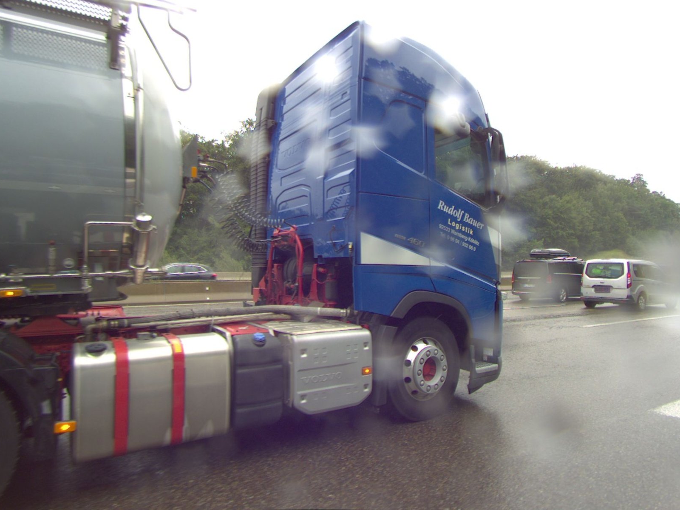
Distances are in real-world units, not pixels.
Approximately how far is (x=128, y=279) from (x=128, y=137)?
0.94 meters

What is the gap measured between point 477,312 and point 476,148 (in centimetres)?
164

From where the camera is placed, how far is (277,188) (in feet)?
14.6

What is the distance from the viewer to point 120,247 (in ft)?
9.15

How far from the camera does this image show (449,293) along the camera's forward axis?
422 cm

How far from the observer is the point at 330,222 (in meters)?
3.56

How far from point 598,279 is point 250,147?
14.7m

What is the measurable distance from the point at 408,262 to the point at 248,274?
77.3 inches

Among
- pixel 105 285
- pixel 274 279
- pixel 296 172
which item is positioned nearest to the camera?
pixel 105 285

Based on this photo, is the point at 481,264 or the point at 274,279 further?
the point at 481,264

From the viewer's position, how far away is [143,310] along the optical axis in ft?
12.5

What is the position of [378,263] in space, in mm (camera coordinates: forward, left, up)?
(3722, -339, -75)

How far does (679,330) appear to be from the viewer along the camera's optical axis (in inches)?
389

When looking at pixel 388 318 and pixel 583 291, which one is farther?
pixel 583 291

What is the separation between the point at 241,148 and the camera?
4.88 meters

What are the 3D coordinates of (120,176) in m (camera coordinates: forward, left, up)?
(2.83, 1.52, 0.52)

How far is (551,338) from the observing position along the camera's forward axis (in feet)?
28.3

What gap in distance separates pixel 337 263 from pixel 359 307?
0.41 metres

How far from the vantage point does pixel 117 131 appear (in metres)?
2.77

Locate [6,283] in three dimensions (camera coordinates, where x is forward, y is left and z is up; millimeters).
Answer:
(2718, 2260, -183)

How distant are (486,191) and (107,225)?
11.6 ft

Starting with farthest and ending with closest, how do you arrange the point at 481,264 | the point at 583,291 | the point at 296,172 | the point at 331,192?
the point at 583,291, the point at 481,264, the point at 296,172, the point at 331,192

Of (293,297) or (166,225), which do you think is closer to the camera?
(166,225)
